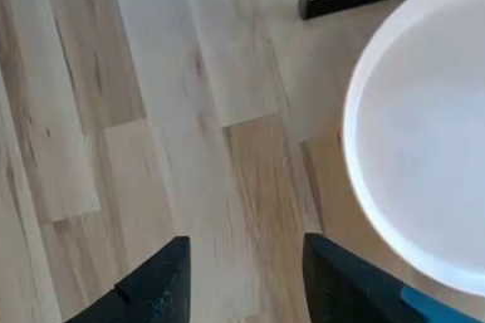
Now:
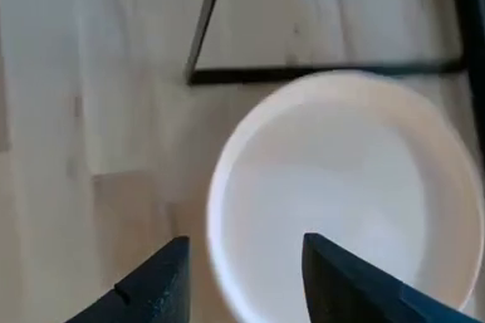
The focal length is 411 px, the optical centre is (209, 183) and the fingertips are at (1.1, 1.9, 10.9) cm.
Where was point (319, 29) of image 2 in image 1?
out of view
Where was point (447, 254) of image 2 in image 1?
out of view
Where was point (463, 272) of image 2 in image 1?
out of view
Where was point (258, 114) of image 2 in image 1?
[385, 34]
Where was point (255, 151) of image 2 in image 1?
[385, 75]
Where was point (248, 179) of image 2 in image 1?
[380, 106]
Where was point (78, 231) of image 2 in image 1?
[218, 182]
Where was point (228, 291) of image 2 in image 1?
[374, 222]
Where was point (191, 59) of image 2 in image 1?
out of view
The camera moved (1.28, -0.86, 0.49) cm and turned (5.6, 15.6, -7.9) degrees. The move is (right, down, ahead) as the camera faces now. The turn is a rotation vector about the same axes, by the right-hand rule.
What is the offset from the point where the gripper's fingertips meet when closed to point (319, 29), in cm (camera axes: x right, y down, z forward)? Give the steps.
In image 1: out of view, so can't triangulate
Estimated depth ≈ 28.3 cm
Right of the camera ≈ 7.7 cm
Down from the camera ≈ -10.7 cm
From the fingertips = (right, down, depth) − fingertips = (7.7, -10.7, 28.3) − (1.1, 1.9, 10.9) = (6.6, -12.6, 17.4) cm
Is that point where the fingertips would close? no
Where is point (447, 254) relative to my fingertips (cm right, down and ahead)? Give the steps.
In image 1: out of view, so can't triangulate
Estimated depth ≈ 27.9 cm
Right of the camera ≈ 16.4 cm
Down from the camera ≈ 4.9 cm
From the fingertips = (right, down, depth) − fingertips = (16.4, 4.9, 27.9) − (1.1, 1.9, 10.9) = (15.3, 3.0, 17.0) cm
Is that point where the fingertips would close? no
